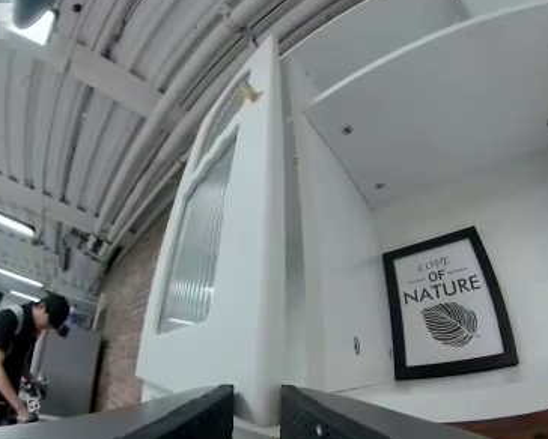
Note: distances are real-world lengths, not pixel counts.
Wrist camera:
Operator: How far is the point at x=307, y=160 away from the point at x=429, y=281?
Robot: about 24.5 cm
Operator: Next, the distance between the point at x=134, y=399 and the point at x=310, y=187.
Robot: about 135.0 cm
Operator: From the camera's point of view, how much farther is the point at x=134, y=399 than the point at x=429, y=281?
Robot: about 52.2 cm
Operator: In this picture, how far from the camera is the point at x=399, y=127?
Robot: about 29.3 cm
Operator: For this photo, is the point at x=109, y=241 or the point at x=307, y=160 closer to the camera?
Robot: the point at x=307, y=160
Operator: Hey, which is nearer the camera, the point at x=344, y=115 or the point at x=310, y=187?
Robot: the point at x=310, y=187
